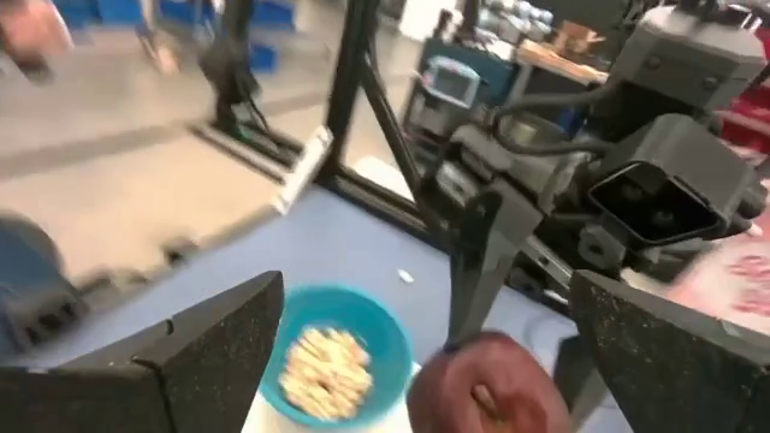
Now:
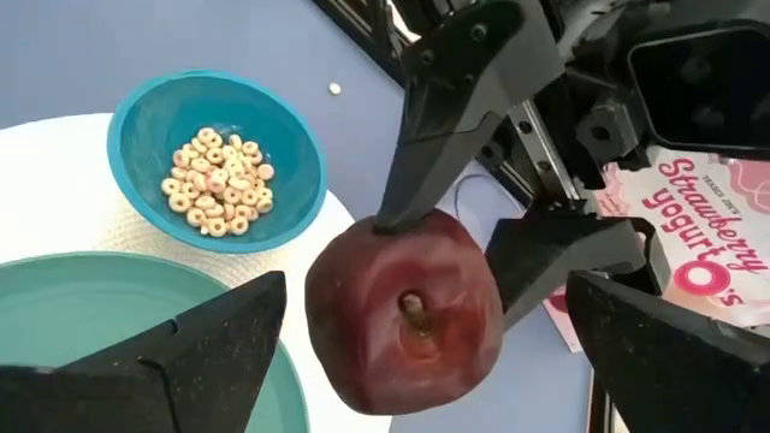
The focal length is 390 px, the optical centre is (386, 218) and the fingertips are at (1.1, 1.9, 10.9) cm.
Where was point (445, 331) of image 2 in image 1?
[516, 417]
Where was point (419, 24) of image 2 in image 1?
[446, 214]
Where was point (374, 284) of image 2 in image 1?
[451, 384]
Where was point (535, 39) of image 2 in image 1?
[513, 205]
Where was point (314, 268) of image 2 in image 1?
[410, 390]
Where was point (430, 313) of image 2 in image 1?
[499, 402]
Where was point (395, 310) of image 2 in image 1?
[472, 403]
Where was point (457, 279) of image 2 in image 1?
[509, 370]
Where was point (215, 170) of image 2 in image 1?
[323, 364]
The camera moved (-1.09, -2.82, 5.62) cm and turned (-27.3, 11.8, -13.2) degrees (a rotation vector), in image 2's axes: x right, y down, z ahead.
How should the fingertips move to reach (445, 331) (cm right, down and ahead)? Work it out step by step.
In image 1: (516, 417)
Lens distortion: small
Corrected for the turn = (516, 417) rotated by (27.3, -11.8, 13.2) degrees = (399, 226)
Shift in y = 226 - 331 = -105 px
Pixels from centre = 226 - 218 = 8 px
Depth = (focal length · move down - pixels from centre · move ahead) / shift = (390 · (-2.82) - 8 · 5.62) / (-105) = (-1099.8 - 44.96) / (-105) = -1144.76 / (-105) = 10.9 cm
Right of the camera = (x - centre x) · depth / focal length = (445 - 386) · 10.9 / 390 = 1.6 cm
Down from the camera = (y - centre y) · depth / focal length = (331 - 218) · 10.9 / 390 = 3.2 cm
From the fingertips = (right, down, depth) - fingertips = (1.6, 3.2, 10.9) - (1.1, 1.9, 10.9) = (0.5, 1.3, 0.0) cm
Between the fingers? maybe
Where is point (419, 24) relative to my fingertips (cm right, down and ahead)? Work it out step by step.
In image 1: (446, 214)
Lens distortion: small
Corrected for the turn = (446, 214) rotated by (27.3, -11.8, 13.2) degrees = (389, 21)
Shift in x = 389 - 419 = -30 px
Pixels from centre = 389 - 386 = 3 px
Depth = (focal length · move right - pixels from centre · move ahead) / shift = (390 · (-1.09) - 3 · 5.62) / (-30) = (-425.1 - 16.86) / (-30) = -441.96 / (-30) = 14.7 cm
Right of the camera = (x - centre x) · depth / focal length = (419 - 386) · 14.7 / 390 = 1.2 cm
Down from the camera = (y - centre y) · depth / focal length = (24 - 218) · 14.7 / 390 = -7.3 cm
From the fingertips = (right, down, depth) - fingertips = (1.2, -7.3, 14.7) - (1.1, 1.9, 10.9) = (0.1, -9.2, 3.8) cm
Between the fingers? no
